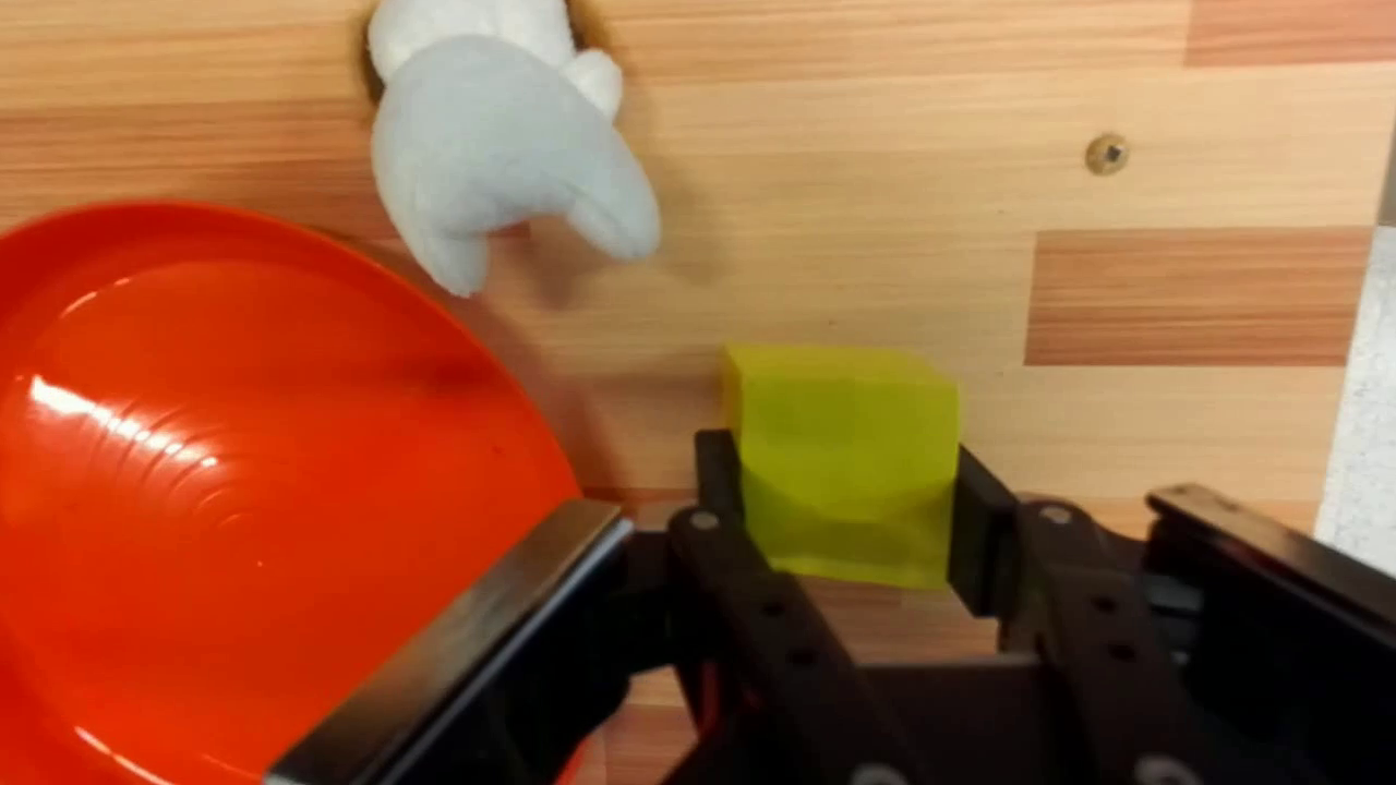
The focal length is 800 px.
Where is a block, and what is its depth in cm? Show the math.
Position in the image: (841, 412)
Edges: (740, 459), (954, 471)
Size in pixels = √((954 - 740)² + (471 - 459)²) = 214 px
True size ≈ 3.9 cm
Distance from the camera = focal length · true size / size in pixels = 800 · 3.9 / 214 = 14.6 cm
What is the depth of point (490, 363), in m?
0.190
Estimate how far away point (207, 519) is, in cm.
21.8
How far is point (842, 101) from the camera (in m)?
0.177
